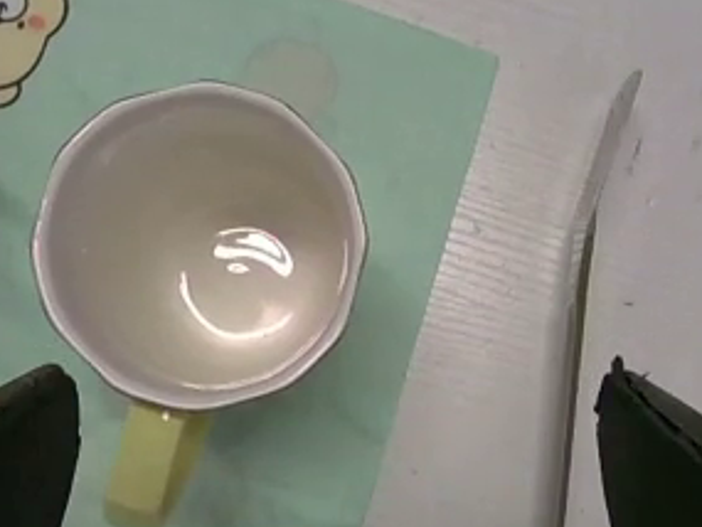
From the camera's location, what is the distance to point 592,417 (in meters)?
0.35

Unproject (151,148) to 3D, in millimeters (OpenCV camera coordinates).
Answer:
(-51, -29, 249)

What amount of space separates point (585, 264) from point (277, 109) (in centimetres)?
15.6

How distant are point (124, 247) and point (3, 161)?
12.2cm

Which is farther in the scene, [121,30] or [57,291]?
[121,30]

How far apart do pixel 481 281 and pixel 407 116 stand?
67 mm

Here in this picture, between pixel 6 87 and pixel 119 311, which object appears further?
pixel 6 87

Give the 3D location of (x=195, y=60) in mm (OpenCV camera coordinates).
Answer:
(-57, -75, 360)

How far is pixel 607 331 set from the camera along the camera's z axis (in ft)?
1.15

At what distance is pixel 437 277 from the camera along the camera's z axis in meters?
0.35

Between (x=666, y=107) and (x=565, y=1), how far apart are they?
55mm

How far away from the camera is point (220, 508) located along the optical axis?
342mm

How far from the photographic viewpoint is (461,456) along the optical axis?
34.5 centimetres

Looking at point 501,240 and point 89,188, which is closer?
point 89,188

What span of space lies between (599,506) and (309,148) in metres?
0.18

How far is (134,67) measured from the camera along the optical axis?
35.9cm

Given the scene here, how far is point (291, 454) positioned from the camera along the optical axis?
0.34m

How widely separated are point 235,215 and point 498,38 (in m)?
0.15

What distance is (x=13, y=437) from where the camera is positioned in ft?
0.40

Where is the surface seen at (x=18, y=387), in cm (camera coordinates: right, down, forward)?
(-4.5, 1.7, 13.3)

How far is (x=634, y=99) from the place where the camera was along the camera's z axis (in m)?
0.36
